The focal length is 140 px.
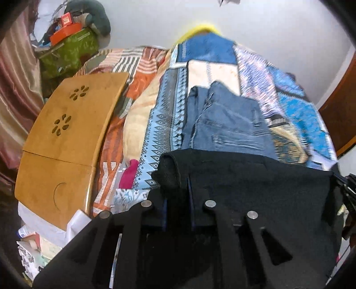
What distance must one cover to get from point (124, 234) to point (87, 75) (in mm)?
581

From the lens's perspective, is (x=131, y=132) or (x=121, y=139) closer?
(x=131, y=132)

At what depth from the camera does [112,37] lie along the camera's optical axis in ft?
2.945

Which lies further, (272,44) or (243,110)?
(272,44)

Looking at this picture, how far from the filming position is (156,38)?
96.8cm

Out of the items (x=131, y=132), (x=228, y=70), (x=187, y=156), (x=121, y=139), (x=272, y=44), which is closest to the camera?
(x=187, y=156)

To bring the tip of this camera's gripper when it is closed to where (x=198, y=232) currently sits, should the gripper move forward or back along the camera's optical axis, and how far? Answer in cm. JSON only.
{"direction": "back", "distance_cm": 6.6}

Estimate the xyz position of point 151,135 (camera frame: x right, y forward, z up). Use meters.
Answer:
(-0.055, 0.273, 0.015)

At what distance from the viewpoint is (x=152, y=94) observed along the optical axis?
0.375 metres

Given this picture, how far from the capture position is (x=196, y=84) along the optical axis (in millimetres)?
339

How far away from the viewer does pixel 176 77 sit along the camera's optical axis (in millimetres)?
365

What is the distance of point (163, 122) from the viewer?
0.308m

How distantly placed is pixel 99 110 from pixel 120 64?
1.132 ft

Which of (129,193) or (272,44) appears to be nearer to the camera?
(129,193)

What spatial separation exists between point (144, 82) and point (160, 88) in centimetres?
19.7

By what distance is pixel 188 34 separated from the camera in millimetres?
910

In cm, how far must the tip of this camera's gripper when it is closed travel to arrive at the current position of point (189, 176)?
1.5

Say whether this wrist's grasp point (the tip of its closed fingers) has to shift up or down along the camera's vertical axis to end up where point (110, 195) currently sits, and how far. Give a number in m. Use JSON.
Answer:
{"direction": "down", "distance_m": 0.083}

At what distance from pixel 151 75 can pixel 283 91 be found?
559 mm

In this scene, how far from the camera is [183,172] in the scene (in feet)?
0.416

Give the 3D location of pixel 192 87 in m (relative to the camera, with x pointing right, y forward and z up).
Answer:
(0.035, 0.322, 0.140)

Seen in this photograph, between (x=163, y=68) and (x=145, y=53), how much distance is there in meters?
0.247

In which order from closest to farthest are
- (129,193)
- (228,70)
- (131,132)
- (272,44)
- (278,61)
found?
1. (129,193)
2. (131,132)
3. (228,70)
4. (272,44)
5. (278,61)

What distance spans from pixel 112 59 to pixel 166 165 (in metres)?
0.662

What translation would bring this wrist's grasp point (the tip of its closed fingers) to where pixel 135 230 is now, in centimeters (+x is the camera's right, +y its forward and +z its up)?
(-2.1, -7.7, -0.7)

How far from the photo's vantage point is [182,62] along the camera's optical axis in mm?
393

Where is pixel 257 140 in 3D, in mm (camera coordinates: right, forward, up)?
(182, 279, 7)
